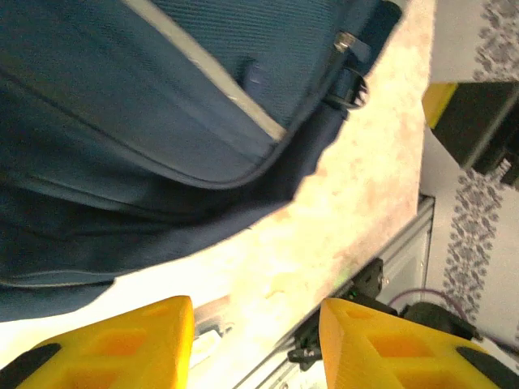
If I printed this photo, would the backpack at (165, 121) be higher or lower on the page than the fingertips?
Higher.
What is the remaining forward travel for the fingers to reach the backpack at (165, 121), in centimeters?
Roughly 7.3 cm.
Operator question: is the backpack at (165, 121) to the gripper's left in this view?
Yes
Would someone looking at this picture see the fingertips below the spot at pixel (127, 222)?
Yes.
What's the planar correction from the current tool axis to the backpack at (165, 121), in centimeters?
4.1 cm left, then 4.0 cm up.
